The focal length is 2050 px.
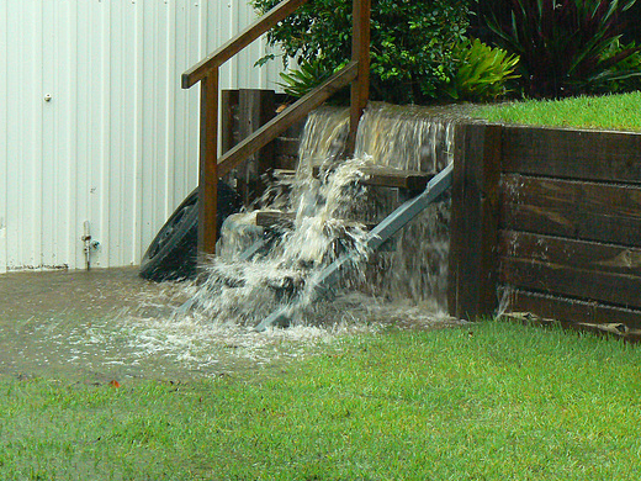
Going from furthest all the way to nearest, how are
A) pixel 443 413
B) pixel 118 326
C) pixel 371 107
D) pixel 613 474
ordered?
pixel 371 107 → pixel 118 326 → pixel 443 413 → pixel 613 474

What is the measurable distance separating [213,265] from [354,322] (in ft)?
4.58

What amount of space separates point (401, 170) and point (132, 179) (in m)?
4.68

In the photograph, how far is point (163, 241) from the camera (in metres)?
17.2

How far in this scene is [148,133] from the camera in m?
18.0

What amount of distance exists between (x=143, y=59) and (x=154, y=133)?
0.68m

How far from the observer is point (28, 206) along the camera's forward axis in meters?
17.1

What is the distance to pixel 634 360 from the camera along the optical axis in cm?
1088

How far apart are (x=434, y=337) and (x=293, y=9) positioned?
143 inches

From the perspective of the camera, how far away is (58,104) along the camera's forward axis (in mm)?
17171

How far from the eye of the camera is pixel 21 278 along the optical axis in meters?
16.4

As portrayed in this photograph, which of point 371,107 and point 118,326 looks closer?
point 118,326

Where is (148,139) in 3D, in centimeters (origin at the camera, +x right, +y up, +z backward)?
(-151, 88, -1804)

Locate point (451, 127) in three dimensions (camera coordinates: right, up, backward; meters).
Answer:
(0.88, 0.76, -13.74)

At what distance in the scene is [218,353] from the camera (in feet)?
37.7

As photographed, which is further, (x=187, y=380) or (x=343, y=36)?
(x=343, y=36)

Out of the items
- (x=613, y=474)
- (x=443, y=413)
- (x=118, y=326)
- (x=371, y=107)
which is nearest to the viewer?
(x=613, y=474)

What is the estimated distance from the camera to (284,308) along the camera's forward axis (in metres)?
12.6

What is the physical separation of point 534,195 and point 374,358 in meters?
2.01

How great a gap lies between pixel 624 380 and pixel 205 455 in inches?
109

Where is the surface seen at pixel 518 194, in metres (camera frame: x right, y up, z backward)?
(1.24, 0.29, -12.82)

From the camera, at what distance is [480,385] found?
32.9 feet
